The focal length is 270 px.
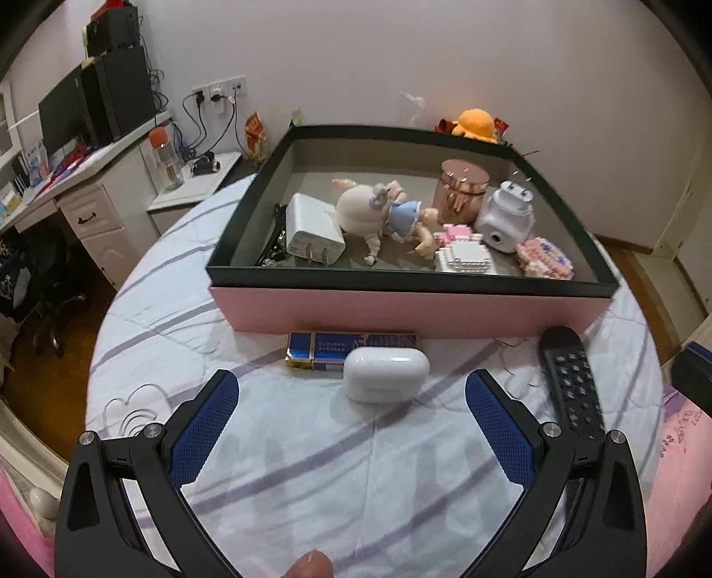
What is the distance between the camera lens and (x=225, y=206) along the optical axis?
26.9cm

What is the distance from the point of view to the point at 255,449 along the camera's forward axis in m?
0.13

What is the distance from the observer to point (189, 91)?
0.78m

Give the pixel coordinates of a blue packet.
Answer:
[349, 345]

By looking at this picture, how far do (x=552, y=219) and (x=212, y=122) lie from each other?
1.24 meters

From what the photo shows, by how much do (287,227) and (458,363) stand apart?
152 millimetres

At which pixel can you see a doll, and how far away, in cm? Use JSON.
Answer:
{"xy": [378, 214], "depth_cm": 19.3}

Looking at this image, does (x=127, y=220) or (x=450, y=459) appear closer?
(x=450, y=459)

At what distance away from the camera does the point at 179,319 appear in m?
0.18

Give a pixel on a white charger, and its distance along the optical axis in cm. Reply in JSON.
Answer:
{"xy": [313, 231], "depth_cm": 18.5}

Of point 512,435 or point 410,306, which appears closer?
point 512,435

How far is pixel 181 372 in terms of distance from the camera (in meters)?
0.15

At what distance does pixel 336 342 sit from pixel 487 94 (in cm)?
124.3

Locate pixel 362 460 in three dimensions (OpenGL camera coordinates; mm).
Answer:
(7, -89, -126)

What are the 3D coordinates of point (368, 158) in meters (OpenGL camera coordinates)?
(0.023, 0.162, -0.302)

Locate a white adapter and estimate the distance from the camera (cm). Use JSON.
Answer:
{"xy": [504, 218], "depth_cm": 19.9}

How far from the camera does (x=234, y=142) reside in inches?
39.43

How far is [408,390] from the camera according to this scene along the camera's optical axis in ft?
0.44

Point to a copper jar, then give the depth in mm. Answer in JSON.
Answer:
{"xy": [462, 190], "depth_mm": 210}

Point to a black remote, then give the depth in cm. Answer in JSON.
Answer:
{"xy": [572, 387], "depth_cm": 13.1}

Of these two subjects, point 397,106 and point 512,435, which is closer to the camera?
point 512,435

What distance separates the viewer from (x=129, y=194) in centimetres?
69.3

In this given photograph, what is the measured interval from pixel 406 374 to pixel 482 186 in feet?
0.58
